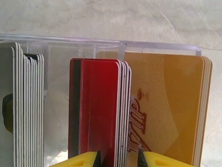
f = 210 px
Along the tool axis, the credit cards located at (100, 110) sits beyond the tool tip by 0.7 cm.
